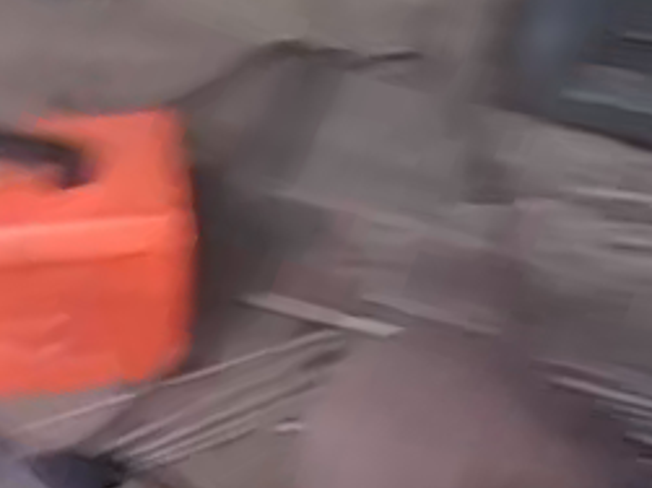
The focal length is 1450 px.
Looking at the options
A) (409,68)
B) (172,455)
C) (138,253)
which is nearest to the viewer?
(138,253)

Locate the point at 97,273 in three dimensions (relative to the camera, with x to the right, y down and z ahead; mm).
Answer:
(-169, 22, 1061)

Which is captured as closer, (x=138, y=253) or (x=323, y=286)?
(x=138, y=253)

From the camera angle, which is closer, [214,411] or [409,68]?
[214,411]

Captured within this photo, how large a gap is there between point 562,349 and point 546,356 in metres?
0.014

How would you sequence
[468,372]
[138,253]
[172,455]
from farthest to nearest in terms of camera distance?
[172,455] → [138,253] → [468,372]

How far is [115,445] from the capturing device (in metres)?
1.158

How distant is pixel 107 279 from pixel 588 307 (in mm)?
384

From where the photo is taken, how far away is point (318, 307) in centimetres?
123.6

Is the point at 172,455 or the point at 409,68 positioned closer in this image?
the point at 172,455

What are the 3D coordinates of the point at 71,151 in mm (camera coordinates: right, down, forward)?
(-186, -67, 1054)

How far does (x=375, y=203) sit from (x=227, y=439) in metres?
0.227

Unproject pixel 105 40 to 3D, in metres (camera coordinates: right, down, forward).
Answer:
(-0.194, -0.179, 1.279)

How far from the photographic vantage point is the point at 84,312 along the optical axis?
43.17 inches

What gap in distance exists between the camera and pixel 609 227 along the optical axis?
120.0cm

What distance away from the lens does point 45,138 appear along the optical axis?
1.052 metres

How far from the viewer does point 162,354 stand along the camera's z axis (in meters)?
1.151

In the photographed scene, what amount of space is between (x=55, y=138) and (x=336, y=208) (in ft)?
0.810

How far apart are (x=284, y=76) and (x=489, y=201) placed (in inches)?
8.00

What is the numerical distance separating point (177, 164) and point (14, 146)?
122 mm

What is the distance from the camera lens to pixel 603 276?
46.33 inches

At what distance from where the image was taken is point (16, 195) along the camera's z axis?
1035mm

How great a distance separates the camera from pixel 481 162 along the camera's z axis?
122.9 cm
